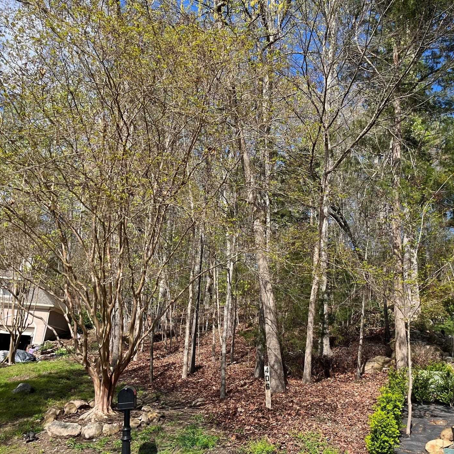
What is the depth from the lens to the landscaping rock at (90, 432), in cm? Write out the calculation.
Edge pixels: (81, 431), (102, 430)
Real span across the line of sight ≈ 34.7 cm
Apparent span = √((102 - 81)² + (431 - 430)²) = 21 px
Focal length ≈ 400 px
Distance from the camera = focal length × real span / apparent span = 400 × 34.7 / 21 = 661.0 cm
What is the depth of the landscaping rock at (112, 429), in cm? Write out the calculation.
Edge pixels: (102, 429), (120, 429)
Real span across the line of sight ≈ 30.3 cm
Apparent span = 120 - 102 = 18 px
Distance from the camera = focal length × real span / apparent span = 400 × 30.3 / 18 = 673.3 cm
